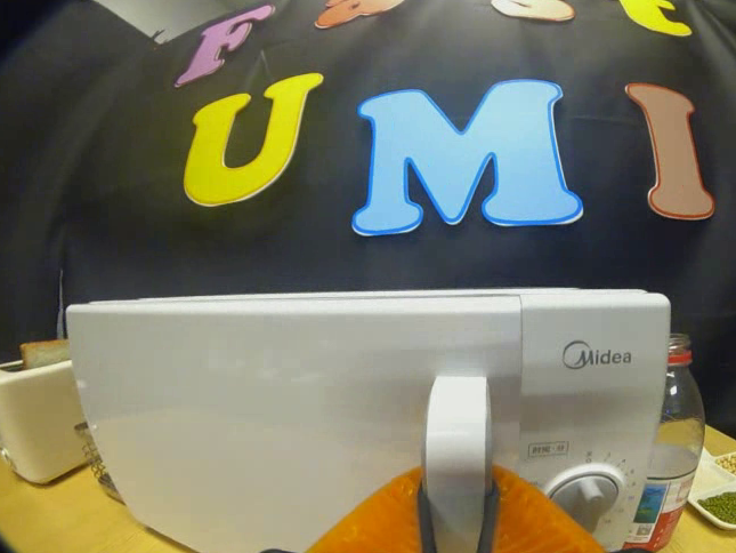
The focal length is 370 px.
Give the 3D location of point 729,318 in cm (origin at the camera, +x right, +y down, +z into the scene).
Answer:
(56.4, 5.7, 38.3)

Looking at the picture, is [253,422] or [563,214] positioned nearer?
[253,422]

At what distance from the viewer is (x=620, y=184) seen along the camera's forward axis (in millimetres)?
448

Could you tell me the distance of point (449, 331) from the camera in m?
0.142

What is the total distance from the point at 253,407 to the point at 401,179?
46.2cm

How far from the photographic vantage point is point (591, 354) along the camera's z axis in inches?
5.04

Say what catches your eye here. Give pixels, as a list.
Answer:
- light wooden desk (58, 533)

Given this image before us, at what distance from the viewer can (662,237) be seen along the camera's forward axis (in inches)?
16.90

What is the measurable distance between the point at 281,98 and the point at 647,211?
686 millimetres

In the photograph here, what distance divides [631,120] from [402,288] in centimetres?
49.0

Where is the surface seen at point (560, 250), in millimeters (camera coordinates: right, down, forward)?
(263, -47, 467)

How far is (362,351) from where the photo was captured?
0.494 feet

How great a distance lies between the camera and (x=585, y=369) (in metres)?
0.128

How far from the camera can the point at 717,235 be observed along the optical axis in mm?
401

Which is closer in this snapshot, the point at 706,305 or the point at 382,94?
the point at 706,305

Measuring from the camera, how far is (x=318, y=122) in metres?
0.612

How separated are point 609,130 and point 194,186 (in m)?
0.741

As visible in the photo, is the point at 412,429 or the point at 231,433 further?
the point at 231,433
